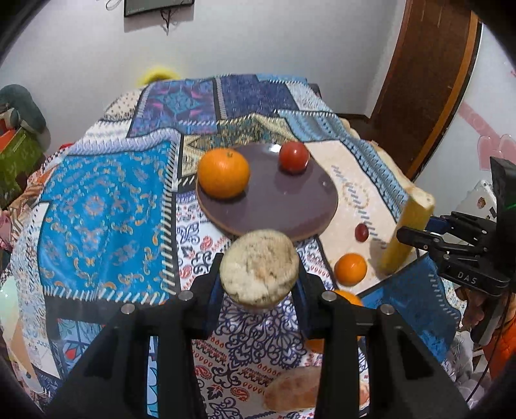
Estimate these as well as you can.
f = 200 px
Tell me if the orange at (x=223, y=169) is wider than 3 cm. Format: JSON
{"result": true}
I want to know how far the small round red tomato at (x=294, y=156) is from the camera. I need it in centimetres. A rough figure will do. Format: JSON
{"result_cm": 28}
What is the Euclidean distance between the round dark purple plate at (x=298, y=205) and the small round red tomato at (x=294, y=156) in centimetres? A rough figure will do. Format: JSON
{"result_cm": 7}
Identify the one closer to the camera: the round dark purple plate or the orange at (x=223, y=169). Format: JSON
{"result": "orange"}
